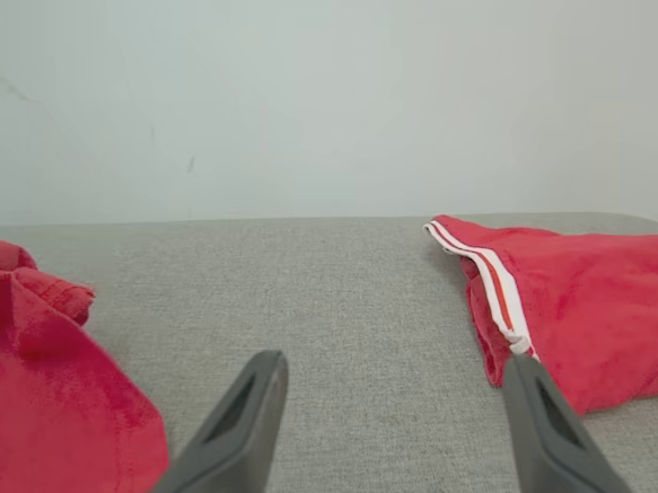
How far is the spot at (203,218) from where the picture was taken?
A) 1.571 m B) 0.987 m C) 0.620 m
C) 0.620 m
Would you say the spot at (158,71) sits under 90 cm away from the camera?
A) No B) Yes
B) Yes
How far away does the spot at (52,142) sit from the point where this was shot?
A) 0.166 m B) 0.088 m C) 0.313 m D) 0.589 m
D) 0.589 m
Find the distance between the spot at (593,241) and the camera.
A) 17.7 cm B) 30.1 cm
B) 30.1 cm
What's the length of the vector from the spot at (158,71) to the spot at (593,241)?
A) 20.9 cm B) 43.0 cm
B) 43.0 cm
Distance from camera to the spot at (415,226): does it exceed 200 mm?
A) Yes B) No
A) Yes
